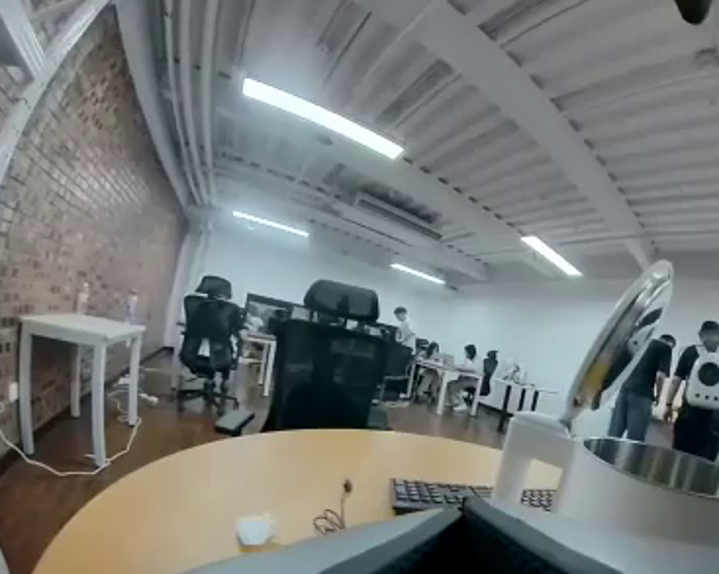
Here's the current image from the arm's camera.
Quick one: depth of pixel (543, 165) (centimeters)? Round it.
Pixel (543, 165) sits about 239 cm away.
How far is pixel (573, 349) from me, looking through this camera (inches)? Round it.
Around 133 in.
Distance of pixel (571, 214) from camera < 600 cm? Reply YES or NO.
YES.
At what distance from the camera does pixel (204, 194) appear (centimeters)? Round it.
Roughly 428 cm from the viewpoint.
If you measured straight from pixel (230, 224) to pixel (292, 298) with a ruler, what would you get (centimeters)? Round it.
Best guess: 152 cm.
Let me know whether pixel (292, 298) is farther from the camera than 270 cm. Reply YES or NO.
YES.
